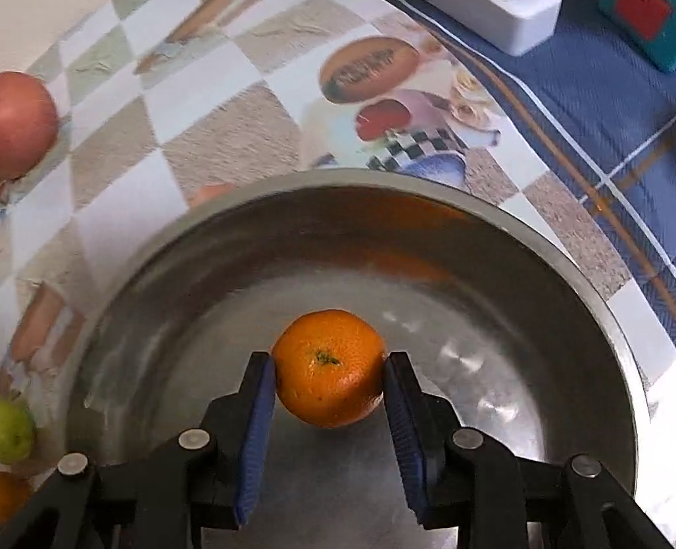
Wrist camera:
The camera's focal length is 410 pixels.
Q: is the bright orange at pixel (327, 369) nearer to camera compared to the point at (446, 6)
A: Yes
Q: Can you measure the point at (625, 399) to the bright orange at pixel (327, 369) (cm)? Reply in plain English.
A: My estimate is 10.2cm.
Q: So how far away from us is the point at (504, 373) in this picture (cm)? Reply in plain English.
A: Close to 14.5cm.
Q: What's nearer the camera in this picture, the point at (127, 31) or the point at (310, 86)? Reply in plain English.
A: The point at (310, 86) sits closer.
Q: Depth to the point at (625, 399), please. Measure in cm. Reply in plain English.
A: About 10.6cm.
